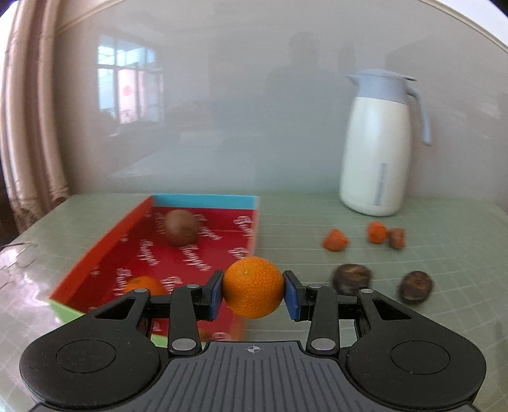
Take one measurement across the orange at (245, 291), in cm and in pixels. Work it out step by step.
Actual span ≈ 3.3 cm
Edge pixels: (226, 302), (280, 272)
Span in pixels = √((280 − 226)² + (302 − 272)²) = 62 px
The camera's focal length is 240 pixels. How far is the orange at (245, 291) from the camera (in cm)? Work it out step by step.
Depth = focal length × actual span / span in pixels = 240 × 3.3 / 62 = 12.8 cm
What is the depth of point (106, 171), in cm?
53.0
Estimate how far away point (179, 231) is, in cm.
29.6
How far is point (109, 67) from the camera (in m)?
0.409
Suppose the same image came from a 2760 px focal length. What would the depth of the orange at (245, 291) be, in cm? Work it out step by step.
Depth = focal length × actual span / span in pixels = 2760 × 3.3 / 62 = 146.9 cm
